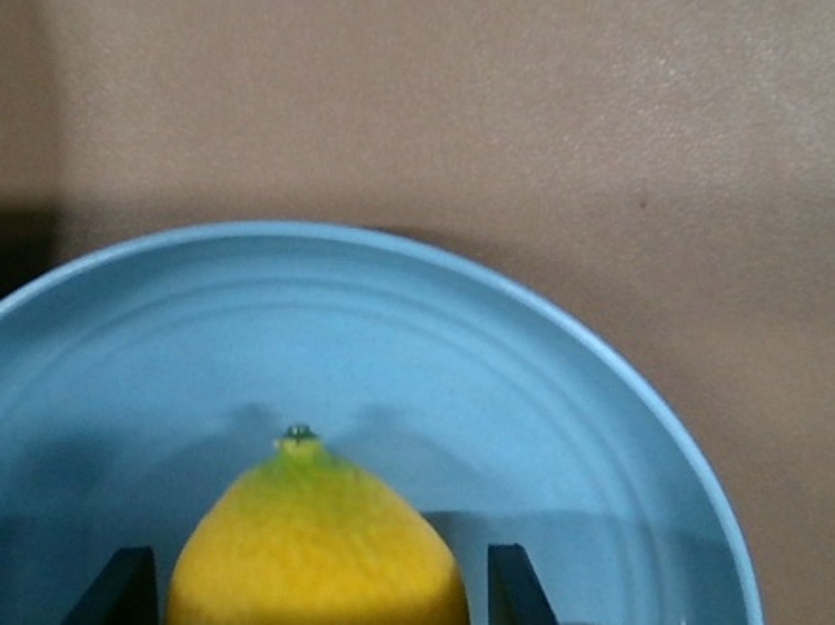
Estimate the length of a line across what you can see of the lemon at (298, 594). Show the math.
Physical size ~ 5.3 cm
Edge pixels: (168, 594), (464, 594)
Size in the image = 464 - 168 = 296 px
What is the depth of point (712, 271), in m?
0.161
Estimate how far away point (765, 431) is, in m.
0.166
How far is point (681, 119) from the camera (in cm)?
15.6
